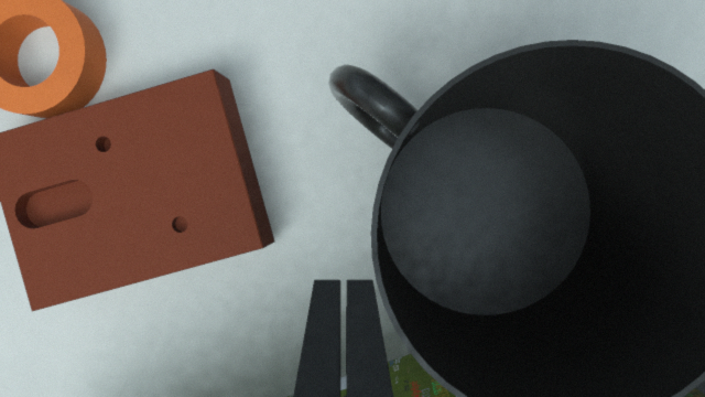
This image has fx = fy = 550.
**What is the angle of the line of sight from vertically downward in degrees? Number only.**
4

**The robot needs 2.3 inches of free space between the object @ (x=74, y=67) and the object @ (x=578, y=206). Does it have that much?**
Yes

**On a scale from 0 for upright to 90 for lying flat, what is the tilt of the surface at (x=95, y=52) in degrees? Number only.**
0

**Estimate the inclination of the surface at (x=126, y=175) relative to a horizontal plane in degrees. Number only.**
0

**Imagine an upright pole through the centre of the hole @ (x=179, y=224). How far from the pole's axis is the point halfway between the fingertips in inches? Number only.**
3.1

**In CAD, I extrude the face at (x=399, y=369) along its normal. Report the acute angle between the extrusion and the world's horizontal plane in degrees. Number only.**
0

